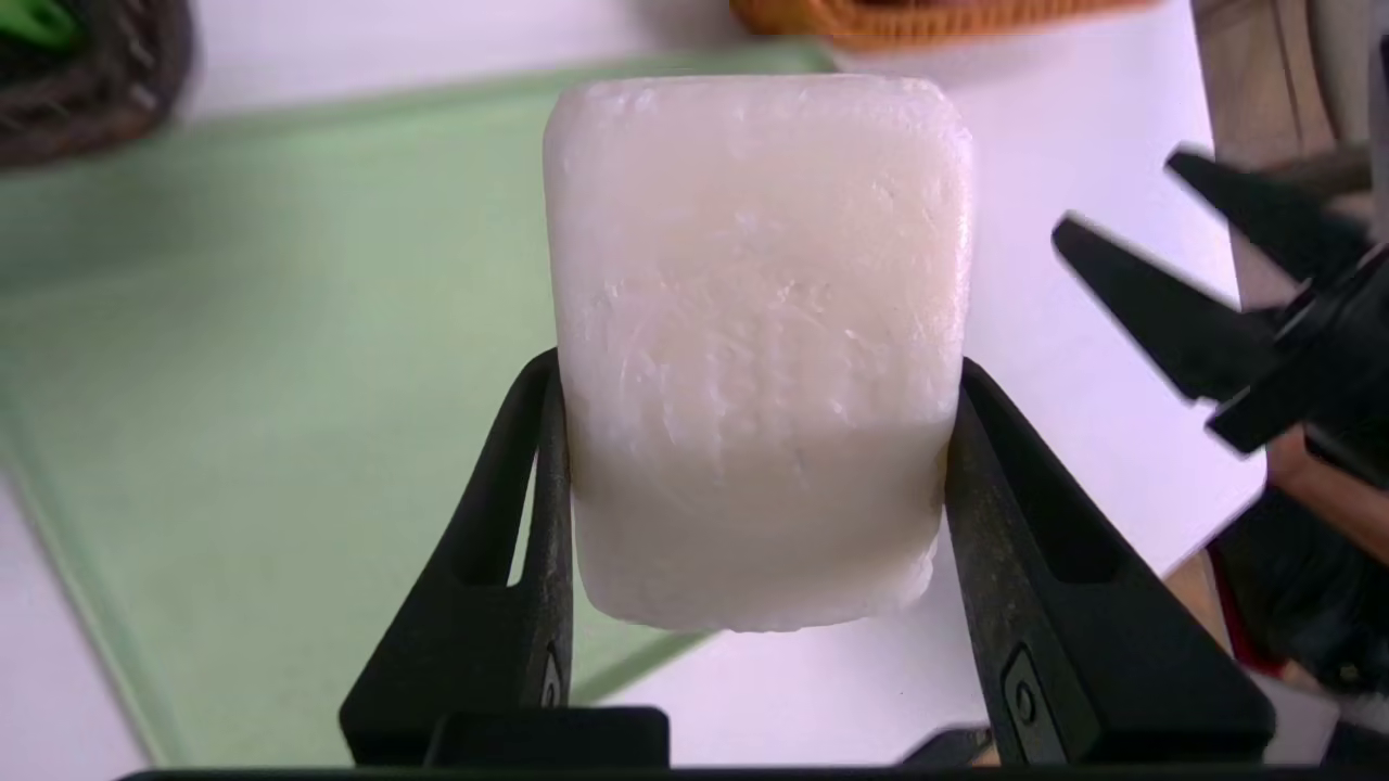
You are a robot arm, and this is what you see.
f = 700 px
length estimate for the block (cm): 8.2
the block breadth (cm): 5.7
